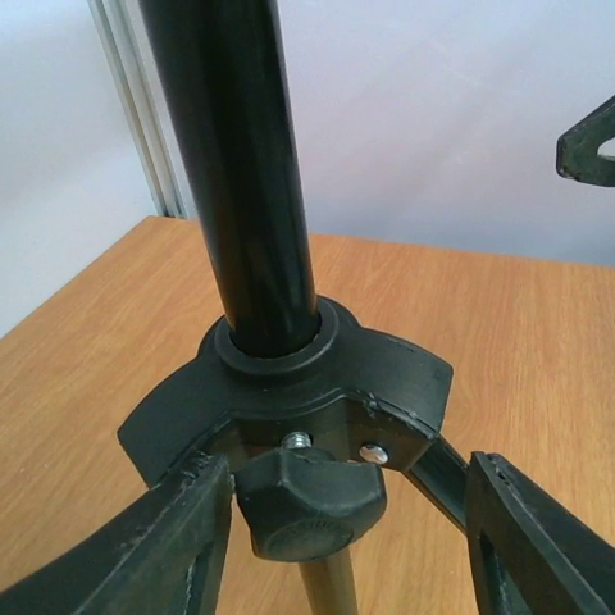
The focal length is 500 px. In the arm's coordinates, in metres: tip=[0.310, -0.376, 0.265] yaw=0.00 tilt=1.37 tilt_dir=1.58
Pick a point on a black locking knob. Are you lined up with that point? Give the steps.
Black locking knob: pixel (310, 506)
Where the gripper would land if lowered vertically: (347, 481)
Error right in the picture ≈ -0.005 m
Error up in the picture ≈ -0.011 m
Picture right, in the arm's axes = (cos(yaw), sin(yaw)) = (cos(0.00), sin(0.00)) = (1.000, 0.000)
Picture up, in the arm's axes = (-sin(yaw), cos(yaw)) = (0.000, 1.000)
Move = error right * picture right + error up * picture up = -0.005 * (1.000, 0.000) + (-0.011) * (0.000, 1.000) = (-0.005, -0.011) m
Goal = tip + move = (0.310, -0.376) + (-0.005, -0.011) = (0.305, -0.387) m
Distance to move = sqrt((-0.005)^2 + (-0.011)^2) = 0.012 m
Lined up (within 0.02 m)? 0.012 < 0.02, so yes
